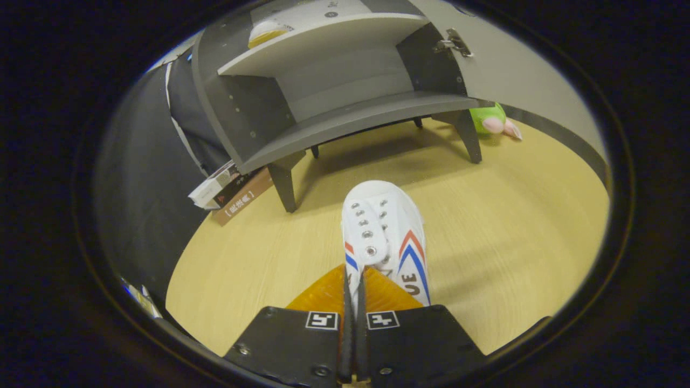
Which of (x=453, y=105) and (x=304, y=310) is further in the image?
(x=453, y=105)

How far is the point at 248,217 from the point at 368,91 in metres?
0.47

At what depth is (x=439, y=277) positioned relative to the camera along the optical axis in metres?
0.13

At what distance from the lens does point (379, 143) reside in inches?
17.22

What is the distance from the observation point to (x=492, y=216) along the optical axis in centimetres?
16.2

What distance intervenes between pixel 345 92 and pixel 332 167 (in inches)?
9.32

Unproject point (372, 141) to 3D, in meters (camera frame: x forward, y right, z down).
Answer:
(0.466, 0.061, -0.189)

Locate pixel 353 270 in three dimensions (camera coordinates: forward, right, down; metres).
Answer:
(0.135, 0.003, 0.066)

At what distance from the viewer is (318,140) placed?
0.20 meters

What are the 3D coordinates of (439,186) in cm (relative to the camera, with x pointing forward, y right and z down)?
(23.7, 13.1, -2.4)

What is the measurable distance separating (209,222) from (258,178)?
24.7 centimetres

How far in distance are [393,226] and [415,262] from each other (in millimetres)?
43

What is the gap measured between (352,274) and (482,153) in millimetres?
347

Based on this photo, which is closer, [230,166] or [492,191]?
[492,191]

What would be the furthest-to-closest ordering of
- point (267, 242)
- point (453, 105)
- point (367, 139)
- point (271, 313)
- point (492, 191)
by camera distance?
point (367, 139), point (267, 242), point (492, 191), point (453, 105), point (271, 313)

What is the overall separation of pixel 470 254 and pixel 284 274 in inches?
8.54

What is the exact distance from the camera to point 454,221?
17.9 centimetres

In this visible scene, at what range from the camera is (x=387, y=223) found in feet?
0.53

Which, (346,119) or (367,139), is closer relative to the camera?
(346,119)

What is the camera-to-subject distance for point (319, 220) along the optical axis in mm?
264

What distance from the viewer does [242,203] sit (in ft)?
1.36

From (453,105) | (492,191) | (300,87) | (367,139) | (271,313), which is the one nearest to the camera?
(271,313)

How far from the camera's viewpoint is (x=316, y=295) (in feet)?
0.32
